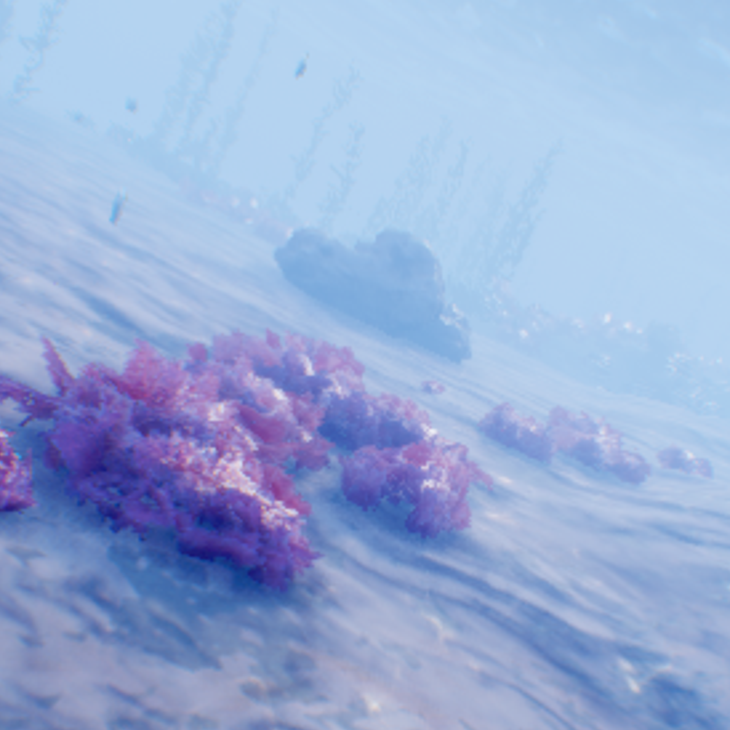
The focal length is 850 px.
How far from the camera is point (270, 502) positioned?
5.04 m

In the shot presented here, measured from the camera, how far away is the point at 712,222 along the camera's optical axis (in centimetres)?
6160

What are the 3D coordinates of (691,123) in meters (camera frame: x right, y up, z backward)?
(15.64, 11.30, -40.52)

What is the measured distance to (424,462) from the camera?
24.1 ft

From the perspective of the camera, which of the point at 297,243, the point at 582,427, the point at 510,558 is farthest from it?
the point at 297,243

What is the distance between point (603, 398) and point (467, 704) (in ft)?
76.0

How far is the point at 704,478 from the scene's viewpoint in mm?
16640

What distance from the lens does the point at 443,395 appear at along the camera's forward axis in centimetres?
1471

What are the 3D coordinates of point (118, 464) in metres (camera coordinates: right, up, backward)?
(-1.45, -0.62, -5.16)

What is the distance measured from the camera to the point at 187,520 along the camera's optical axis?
4856mm

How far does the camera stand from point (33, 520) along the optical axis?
15.0 ft

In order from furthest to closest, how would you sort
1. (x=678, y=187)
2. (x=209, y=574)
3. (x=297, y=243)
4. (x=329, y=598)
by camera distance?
(x=678, y=187)
(x=297, y=243)
(x=329, y=598)
(x=209, y=574)

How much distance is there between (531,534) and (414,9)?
141ft

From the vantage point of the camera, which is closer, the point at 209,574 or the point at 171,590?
the point at 171,590

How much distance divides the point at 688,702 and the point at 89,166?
21858mm

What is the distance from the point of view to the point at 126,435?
17.2 feet

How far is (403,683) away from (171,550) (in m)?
1.52

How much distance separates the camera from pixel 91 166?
24324 millimetres

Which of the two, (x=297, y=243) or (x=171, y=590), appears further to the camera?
(x=297, y=243)

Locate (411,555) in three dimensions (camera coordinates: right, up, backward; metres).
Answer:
(0.38, -1.51, -6.55)

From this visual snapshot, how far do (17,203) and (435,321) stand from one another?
31.8 ft

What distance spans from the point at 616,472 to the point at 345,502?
24.6 ft

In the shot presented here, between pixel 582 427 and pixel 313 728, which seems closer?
pixel 313 728
